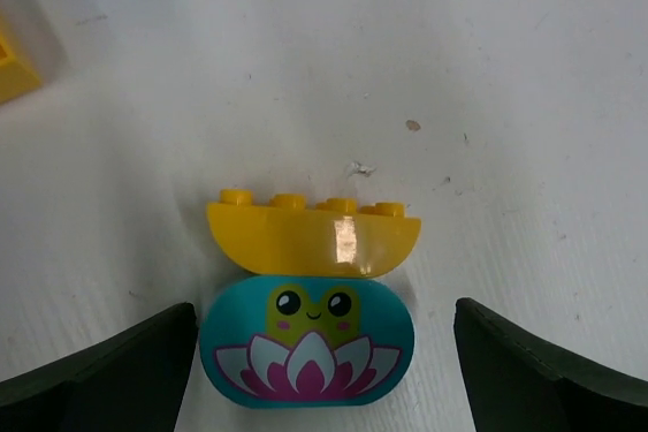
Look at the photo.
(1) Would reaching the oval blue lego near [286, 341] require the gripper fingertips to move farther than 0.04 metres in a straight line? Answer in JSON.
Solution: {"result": false}
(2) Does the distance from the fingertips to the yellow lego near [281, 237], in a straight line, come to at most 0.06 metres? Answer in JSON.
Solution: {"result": true}
